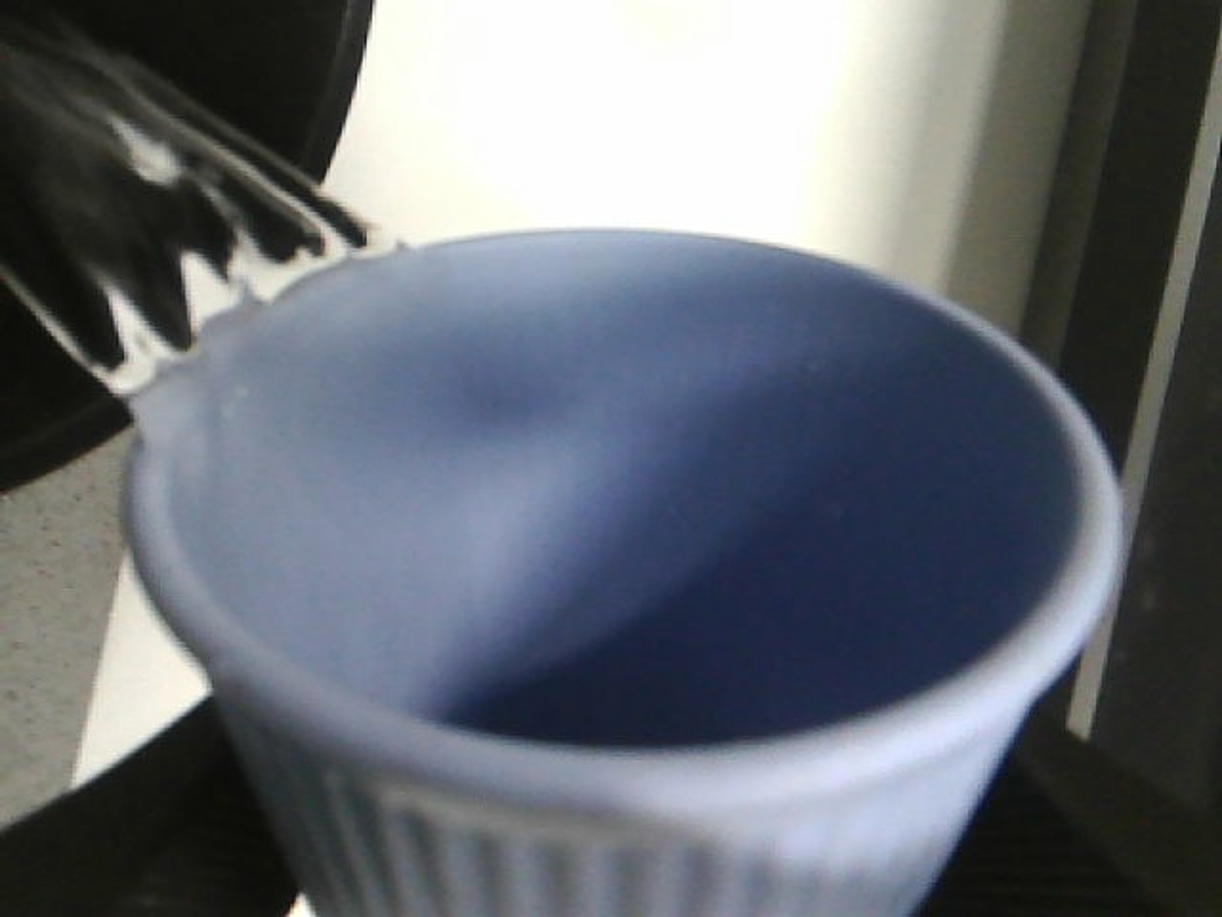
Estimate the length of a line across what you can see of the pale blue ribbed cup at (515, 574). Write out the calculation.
Physical span ≈ 7.5 cm
Edges: (142, 574), (1116, 574)
Span in pixels = 1116 − 142 = 974 px
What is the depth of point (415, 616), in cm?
12.0
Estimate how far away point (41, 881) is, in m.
0.06
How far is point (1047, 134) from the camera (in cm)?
31.5
